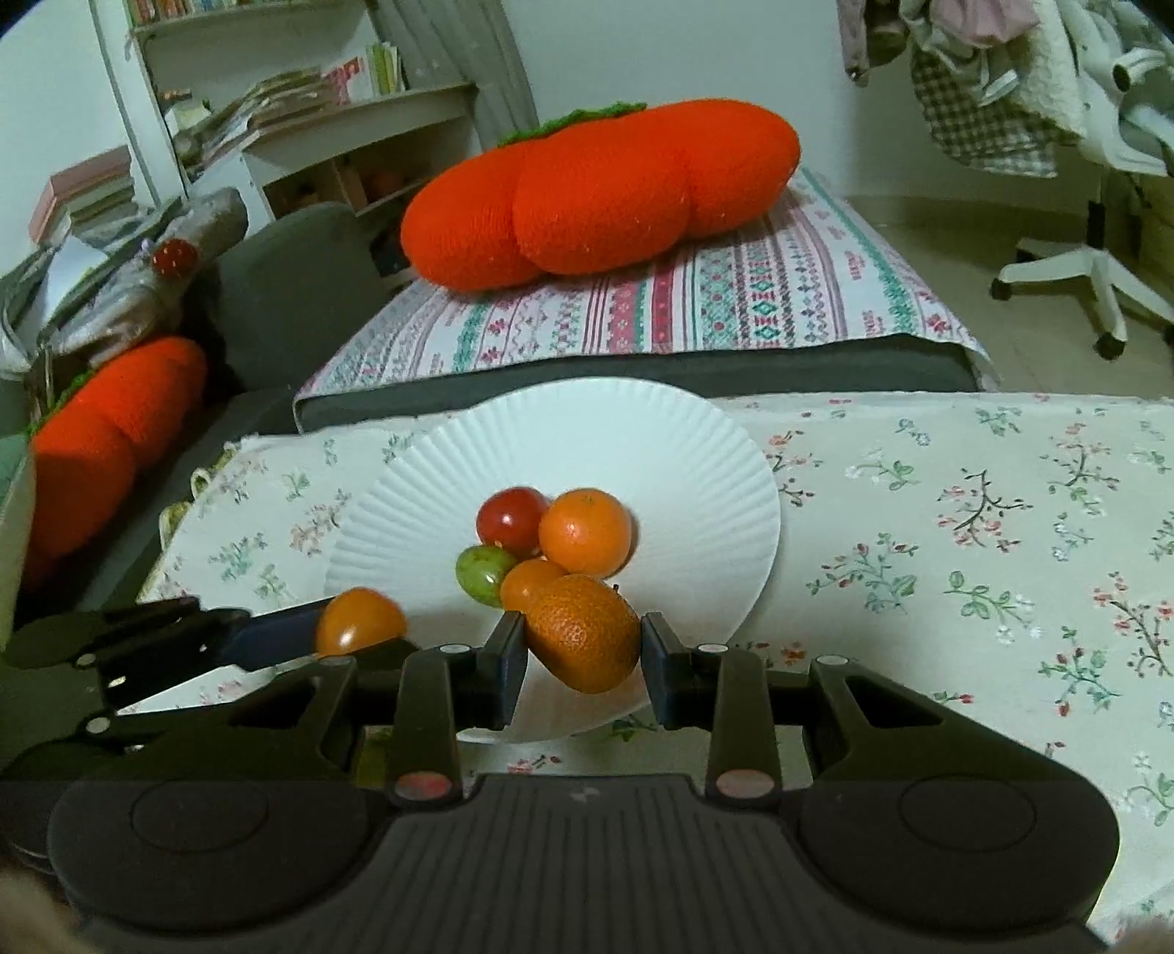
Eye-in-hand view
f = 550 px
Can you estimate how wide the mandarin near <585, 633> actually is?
1.3in
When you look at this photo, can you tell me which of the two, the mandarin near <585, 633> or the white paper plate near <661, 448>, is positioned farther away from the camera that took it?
the white paper plate
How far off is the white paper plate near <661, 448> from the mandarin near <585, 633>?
6.3in
